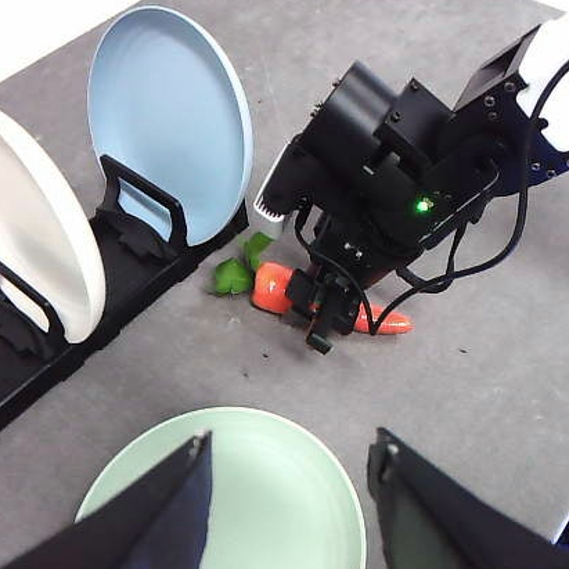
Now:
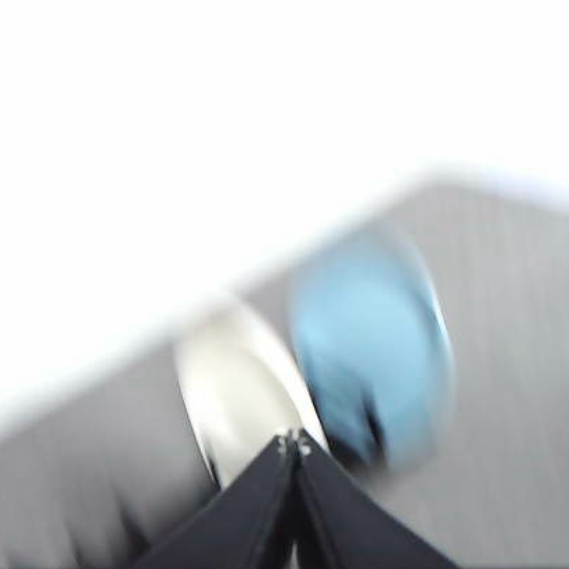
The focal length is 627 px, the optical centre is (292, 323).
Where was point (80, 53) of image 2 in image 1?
out of view
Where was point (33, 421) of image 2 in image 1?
out of view
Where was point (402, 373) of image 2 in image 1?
[210, 159]
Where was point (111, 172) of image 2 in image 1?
out of view
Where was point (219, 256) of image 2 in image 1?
[13, 24]
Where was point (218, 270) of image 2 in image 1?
[15, 42]
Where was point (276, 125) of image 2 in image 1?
out of view
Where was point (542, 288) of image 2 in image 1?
[388, 66]
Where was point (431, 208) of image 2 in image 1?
out of view
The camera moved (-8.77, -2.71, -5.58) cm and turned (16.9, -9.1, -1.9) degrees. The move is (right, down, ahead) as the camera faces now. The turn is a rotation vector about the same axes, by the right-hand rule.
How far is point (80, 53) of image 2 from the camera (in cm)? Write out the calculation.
Same point in image 1: out of view, so can't triangulate
Depth by eye ≈ 70.1 cm
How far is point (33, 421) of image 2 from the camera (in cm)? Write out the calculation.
Same point in image 1: out of view, so can't triangulate
Depth by eye ≈ 80.3 cm
